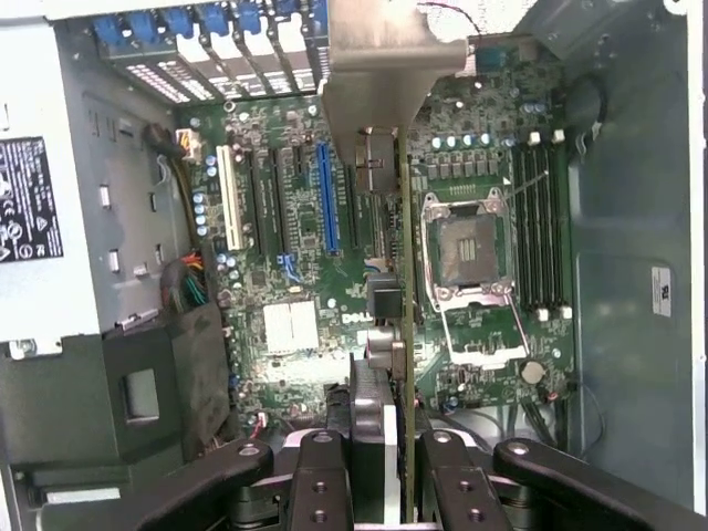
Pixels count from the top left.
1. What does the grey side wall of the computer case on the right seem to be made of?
Painted sheet metal
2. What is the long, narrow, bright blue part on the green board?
It is an expansion card slot.
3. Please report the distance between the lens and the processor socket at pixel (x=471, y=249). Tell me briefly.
About 0.376m from the camera.
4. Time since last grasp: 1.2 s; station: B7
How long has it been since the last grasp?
1.2 s
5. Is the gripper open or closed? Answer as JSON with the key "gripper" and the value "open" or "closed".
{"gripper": "closed"}
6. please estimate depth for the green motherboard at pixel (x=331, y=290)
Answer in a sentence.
That's 0.381m.
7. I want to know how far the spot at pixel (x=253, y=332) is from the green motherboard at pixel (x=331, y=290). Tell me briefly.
Just about 0.078m.
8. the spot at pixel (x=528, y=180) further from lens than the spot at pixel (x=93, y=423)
yes
